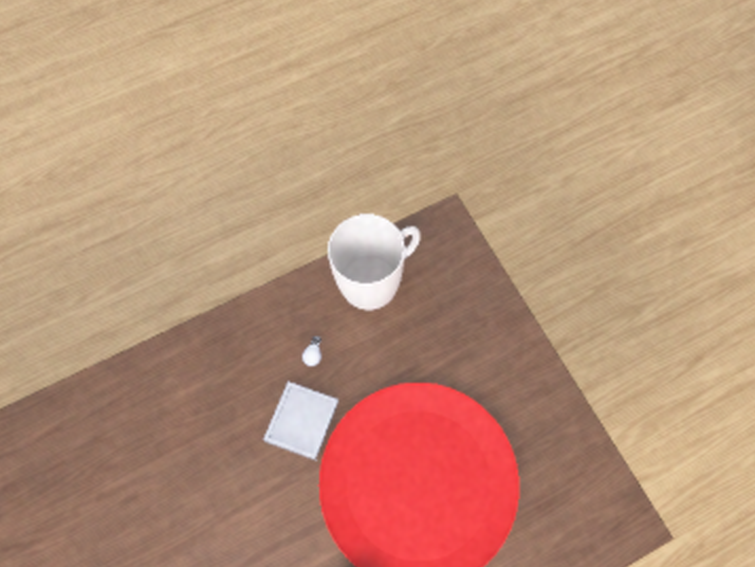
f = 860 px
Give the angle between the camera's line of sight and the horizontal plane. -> about 68°
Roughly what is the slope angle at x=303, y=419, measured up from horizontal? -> about 0°
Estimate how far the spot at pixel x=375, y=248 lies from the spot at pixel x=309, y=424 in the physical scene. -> about 24.6 centimeters
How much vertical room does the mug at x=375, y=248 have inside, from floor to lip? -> about 11.1 centimeters
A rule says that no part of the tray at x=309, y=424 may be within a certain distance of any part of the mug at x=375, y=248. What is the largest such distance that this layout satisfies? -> about 12.4 centimeters
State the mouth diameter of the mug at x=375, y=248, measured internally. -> about 9.3 centimeters
